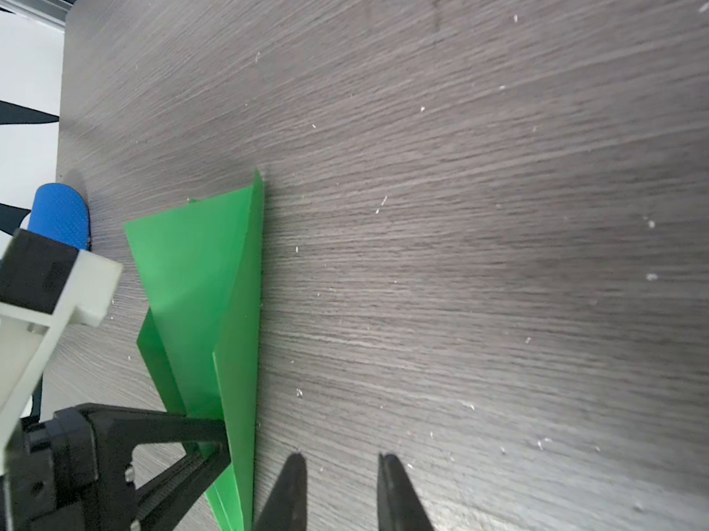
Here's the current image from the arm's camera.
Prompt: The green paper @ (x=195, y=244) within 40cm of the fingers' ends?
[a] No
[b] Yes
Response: [b]

